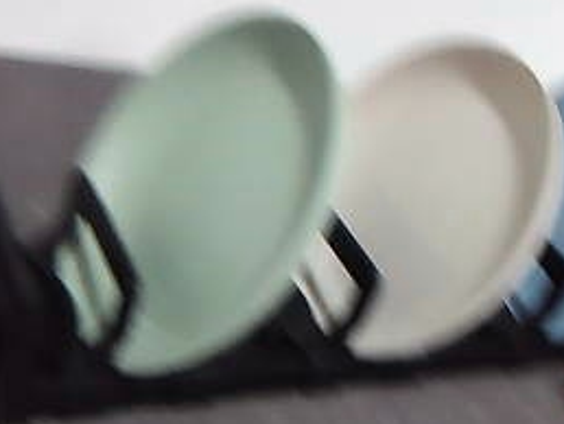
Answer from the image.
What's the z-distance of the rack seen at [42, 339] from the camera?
~507 mm
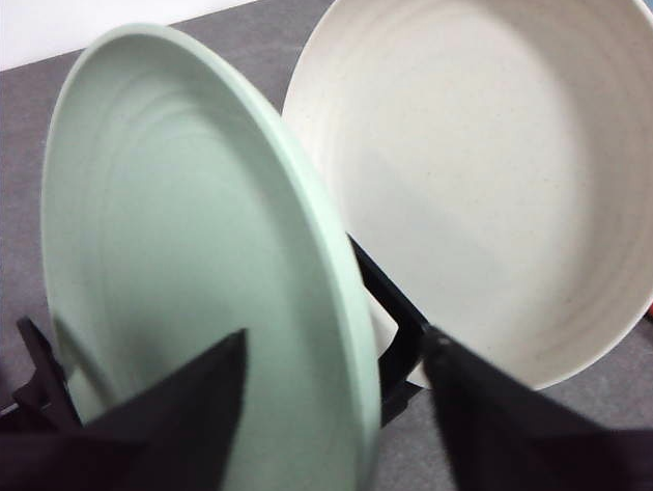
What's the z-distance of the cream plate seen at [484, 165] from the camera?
~216 mm
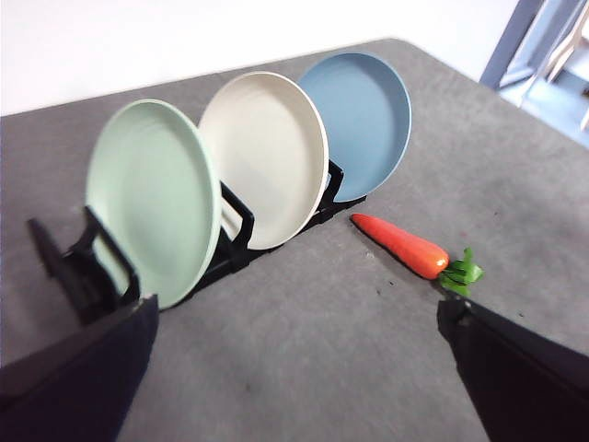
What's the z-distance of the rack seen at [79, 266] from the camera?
~439 mm
